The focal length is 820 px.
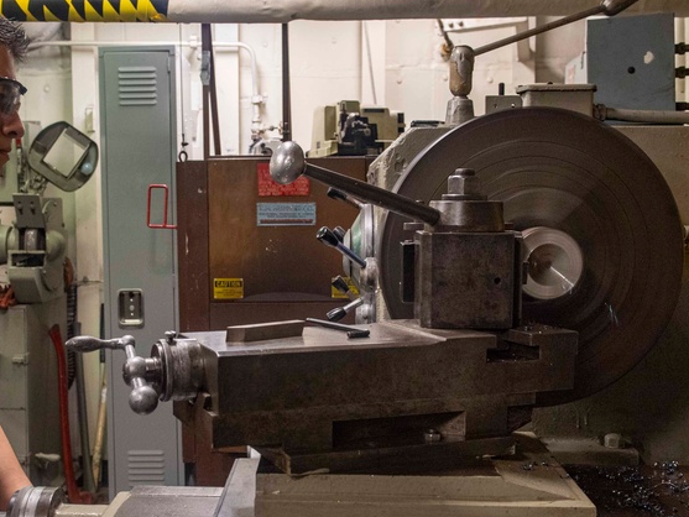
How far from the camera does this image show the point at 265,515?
33.5 inches

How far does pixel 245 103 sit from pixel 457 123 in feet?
9.64

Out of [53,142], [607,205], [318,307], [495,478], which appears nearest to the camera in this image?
[495,478]

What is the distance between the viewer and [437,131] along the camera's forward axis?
1352 mm

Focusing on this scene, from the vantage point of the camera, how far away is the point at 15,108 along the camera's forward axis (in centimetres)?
110

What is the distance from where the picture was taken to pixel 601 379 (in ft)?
3.79

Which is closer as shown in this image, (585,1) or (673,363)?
(673,363)

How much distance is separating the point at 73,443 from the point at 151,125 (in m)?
1.78

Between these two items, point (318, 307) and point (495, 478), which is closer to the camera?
point (495, 478)

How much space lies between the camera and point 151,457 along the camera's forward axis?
302 centimetres

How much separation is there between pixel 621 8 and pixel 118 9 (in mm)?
1833

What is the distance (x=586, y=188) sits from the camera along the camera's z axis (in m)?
1.16

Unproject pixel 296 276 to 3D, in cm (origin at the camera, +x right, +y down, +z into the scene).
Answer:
(-17, 6, 278)

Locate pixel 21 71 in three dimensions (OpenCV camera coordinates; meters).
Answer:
(-1.62, -0.94, 4.04)

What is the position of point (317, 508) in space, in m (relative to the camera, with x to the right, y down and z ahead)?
(-0.03, 0.26, 0.86)

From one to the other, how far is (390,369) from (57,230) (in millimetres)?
2911

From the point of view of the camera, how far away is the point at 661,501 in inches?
39.0

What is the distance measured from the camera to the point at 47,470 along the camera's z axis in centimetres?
332

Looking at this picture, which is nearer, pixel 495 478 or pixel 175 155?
pixel 495 478

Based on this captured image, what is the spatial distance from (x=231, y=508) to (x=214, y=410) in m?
0.16

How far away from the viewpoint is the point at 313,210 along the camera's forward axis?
9.08 feet

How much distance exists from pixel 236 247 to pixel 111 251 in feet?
1.81

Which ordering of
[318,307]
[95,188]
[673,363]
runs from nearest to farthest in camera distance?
[673,363], [318,307], [95,188]
